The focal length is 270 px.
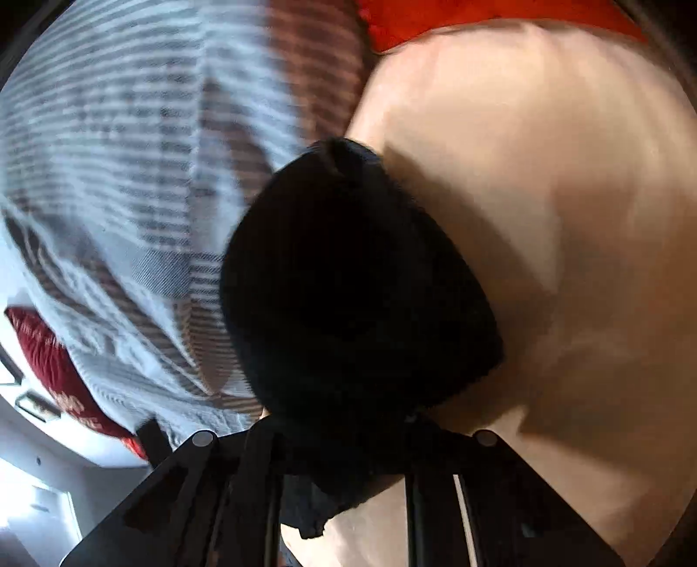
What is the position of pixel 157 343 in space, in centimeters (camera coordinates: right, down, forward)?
(-23.8, 5.9, 26.7)

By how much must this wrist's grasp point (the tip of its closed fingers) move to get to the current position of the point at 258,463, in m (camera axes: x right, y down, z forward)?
(-0.026, 0.010, -0.068)

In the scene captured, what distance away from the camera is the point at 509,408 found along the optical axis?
0.292 feet

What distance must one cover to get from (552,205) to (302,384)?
0.107 meters

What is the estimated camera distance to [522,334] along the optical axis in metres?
0.086

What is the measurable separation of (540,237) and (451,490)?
88 mm

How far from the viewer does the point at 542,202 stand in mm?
75

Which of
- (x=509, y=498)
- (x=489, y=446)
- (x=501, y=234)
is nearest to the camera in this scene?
(x=509, y=498)

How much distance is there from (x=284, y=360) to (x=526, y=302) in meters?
0.089

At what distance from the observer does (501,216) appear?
0.092 meters

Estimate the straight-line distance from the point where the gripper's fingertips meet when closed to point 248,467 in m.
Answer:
0.077

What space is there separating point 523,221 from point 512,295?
1.16 inches

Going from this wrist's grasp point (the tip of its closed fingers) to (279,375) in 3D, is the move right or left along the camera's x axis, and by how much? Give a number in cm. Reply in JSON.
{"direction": "left", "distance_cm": 2.3}

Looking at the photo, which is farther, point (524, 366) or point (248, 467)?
point (524, 366)

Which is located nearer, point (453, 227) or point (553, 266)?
point (553, 266)

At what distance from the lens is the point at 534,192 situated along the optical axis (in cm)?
7.8

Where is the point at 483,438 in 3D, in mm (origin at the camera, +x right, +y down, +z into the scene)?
(44, 46, 70)

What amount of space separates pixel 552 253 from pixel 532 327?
2.8cm

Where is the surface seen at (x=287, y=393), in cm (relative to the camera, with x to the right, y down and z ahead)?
(-2.0, 3.1, 8.0)

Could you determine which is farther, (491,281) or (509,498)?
(491,281)

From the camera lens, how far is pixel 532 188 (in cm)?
7.8

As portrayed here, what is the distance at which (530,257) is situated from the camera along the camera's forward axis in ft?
0.271

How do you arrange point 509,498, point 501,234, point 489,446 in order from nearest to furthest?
1. point 509,498
2. point 489,446
3. point 501,234

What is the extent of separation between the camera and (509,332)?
3.61 inches

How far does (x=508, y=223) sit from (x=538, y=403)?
72mm

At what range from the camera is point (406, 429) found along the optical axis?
0.263 feet
